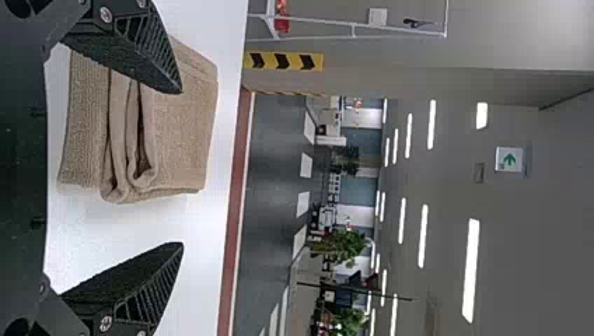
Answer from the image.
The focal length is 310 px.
the spot at pixel x=278, y=115 distance from lens ... 4.45 m
farther object (the spot at pixel x=420, y=284 | the spot at pixel x=538, y=118) ... the spot at pixel x=420, y=284
range to the spot at pixel x=266, y=56 ... 2.26 m
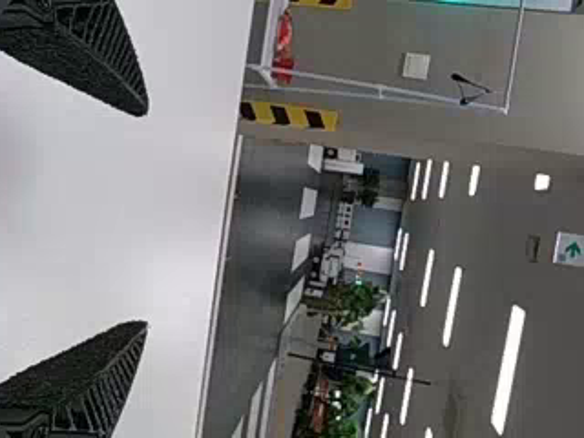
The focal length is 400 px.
the spot at pixel x=336, y=22 distance from lens ... 2.04 m
farther object (the spot at pixel x=227, y=245 | the spot at pixel x=577, y=239) ... the spot at pixel x=227, y=245
range to the spot at pixel x=373, y=267 ... 13.54 m
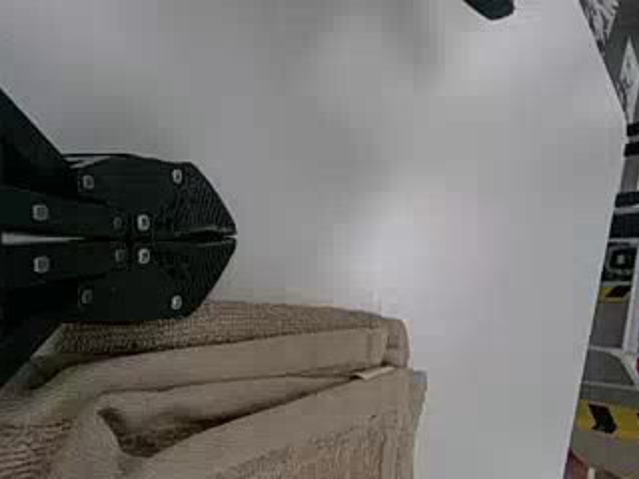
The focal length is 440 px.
the spot at pixel x=478, y=180 distance from lens ... 0.32 m
farther object (the spot at pixel x=250, y=24 | the spot at pixel x=558, y=148) ... the spot at pixel x=558, y=148
range to the spot at pixel x=622, y=366 ... 1.74 m
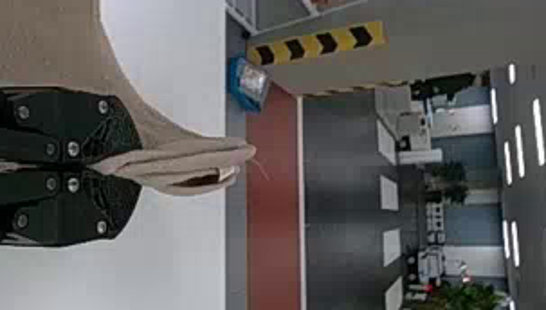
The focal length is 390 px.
the spot at pixel x=263, y=18 distance from lens ... 2.34 m
farther object (the spot at pixel x=501, y=282 | the spot at pixel x=521, y=213) ... the spot at pixel x=501, y=282
range to the spot at pixel x=143, y=240 ... 0.37 m
